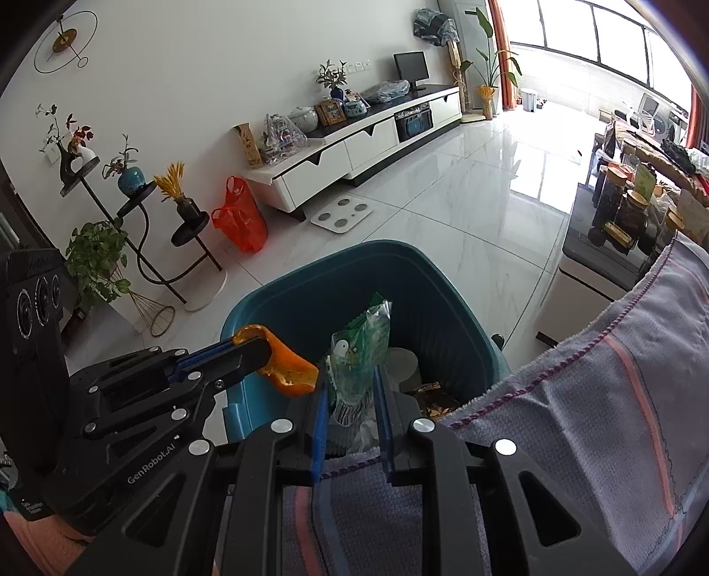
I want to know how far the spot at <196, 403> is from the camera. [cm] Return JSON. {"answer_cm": 10.2}
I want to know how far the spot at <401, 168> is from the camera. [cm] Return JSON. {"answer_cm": 169.4}
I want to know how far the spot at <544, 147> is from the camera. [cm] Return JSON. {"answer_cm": 160.1}
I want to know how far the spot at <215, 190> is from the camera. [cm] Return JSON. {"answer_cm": 134.5}
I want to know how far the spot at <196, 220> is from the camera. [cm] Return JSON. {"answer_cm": 120.7}
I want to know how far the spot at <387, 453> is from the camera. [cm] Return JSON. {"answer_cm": 7.2}
